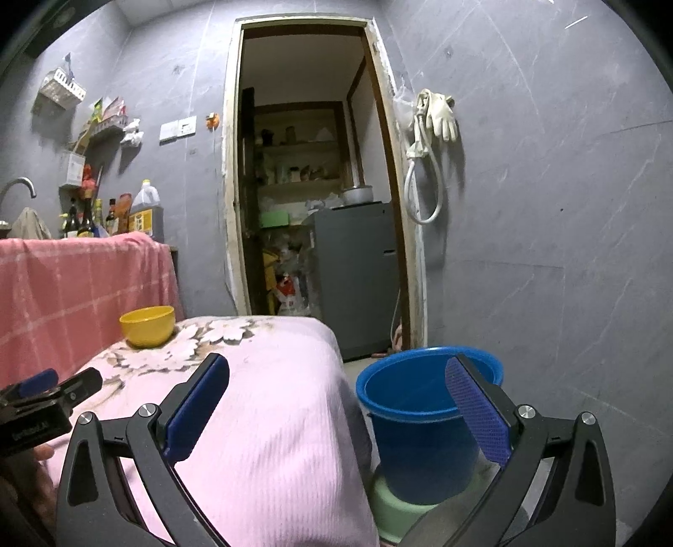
I'd like to know the distance between point <139, 247> and point <321, 309>.
A) 682 mm B) 1008 mm

B

Relative to point <139, 247>, how far back does point <301, 174> sit?
A) 1585 mm B) 884 mm

A

what depth is point <364, 203> at
A) 13651 mm B) 3025 mm C) 1424 mm D) 6426 mm

C

How far does point <436, 285> lie from the point of view of this shot?
A) 297 mm B) 1944 mm C) 555 mm D) 1039 mm

D

point <462, 235> further than 2000 mm from cam
A) No B) Yes

A

In the actual world, point <436, 285> is how far from point <145, 167>?
A) 661 mm B) 1339 mm

B

